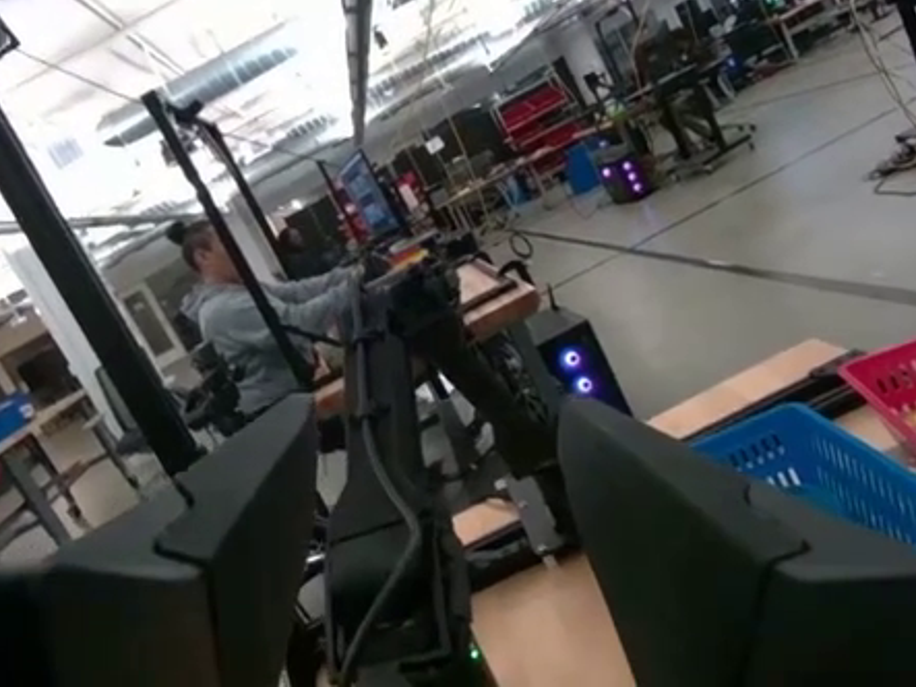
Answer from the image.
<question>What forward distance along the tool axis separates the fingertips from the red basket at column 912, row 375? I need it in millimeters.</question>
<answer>277</answer>
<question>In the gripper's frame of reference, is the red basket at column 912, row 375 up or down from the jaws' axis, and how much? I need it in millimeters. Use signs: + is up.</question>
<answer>-128</answer>
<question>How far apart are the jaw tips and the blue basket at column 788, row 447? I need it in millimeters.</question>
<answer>397</answer>
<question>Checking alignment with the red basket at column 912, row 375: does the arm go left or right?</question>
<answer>right</answer>
